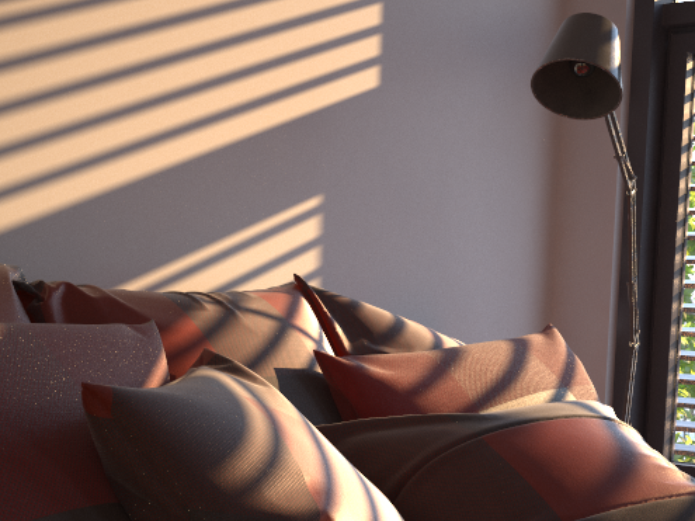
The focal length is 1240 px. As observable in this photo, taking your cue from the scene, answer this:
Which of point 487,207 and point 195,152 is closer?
point 195,152

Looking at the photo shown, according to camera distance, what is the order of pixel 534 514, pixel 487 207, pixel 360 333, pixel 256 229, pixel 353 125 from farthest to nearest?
pixel 487 207, pixel 353 125, pixel 256 229, pixel 360 333, pixel 534 514

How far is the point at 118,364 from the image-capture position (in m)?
1.74

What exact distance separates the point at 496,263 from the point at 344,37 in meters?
0.84

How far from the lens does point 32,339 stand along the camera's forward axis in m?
1.60

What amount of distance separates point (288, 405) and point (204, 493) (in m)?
0.41

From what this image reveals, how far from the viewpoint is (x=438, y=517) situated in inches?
72.9

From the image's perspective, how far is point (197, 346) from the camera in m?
2.05

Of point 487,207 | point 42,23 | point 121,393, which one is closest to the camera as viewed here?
point 121,393

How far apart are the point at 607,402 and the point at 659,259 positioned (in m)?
0.44

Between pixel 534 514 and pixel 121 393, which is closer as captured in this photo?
pixel 121 393

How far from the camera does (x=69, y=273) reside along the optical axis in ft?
7.49

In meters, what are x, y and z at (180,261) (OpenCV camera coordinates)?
(-0.33, 0.01, 2.50)

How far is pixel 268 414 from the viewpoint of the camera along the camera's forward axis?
167cm

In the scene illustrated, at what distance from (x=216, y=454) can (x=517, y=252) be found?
2.16 m

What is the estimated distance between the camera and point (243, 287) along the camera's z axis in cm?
264

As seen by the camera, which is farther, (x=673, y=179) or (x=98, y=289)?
(x=673, y=179)

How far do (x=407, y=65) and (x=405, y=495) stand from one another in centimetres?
144

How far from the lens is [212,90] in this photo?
101 inches

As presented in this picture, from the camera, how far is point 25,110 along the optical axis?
222 cm

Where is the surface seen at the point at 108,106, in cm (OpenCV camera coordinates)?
(-43, -28, 236)

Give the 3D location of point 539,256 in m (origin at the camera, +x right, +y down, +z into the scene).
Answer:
(0.56, -0.01, 3.61)

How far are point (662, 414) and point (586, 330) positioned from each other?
0.33 meters
